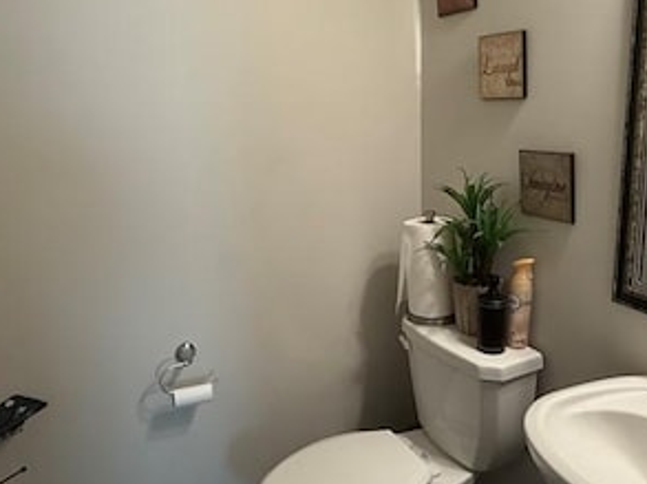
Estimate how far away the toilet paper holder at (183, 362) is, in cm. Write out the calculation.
Endpoints: (179, 343), (207, 402)
Real size: about 19.0 cm
Size in pixels = sqrt((207 - 179)^2 + (402 - 343)^2) = 65 px
Focal length: about 570 px
Depth = focal length * real size / size in pixels = 570 * 19.0 / 65 = 166.6 cm
